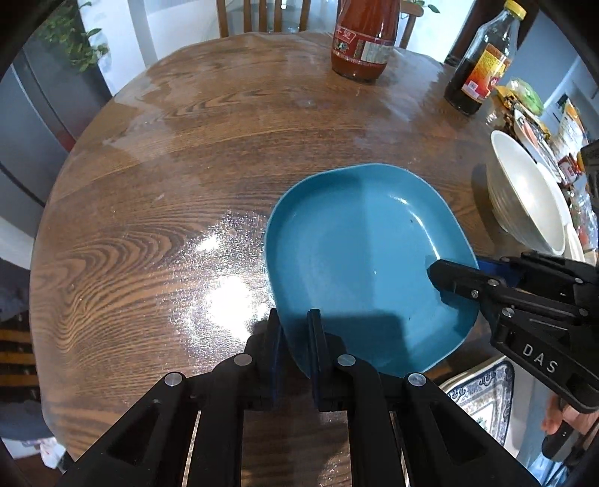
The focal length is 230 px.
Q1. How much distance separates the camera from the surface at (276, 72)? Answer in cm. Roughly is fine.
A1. Approx. 21 cm

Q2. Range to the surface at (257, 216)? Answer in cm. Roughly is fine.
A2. Approx. 15 cm

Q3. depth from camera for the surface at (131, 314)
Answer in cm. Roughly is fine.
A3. Approx. 12 cm

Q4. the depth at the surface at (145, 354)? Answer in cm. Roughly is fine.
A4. Approx. 11 cm

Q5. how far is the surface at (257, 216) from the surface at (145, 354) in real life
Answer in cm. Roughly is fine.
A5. Approx. 12 cm

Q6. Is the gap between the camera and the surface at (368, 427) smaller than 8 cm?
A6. Yes

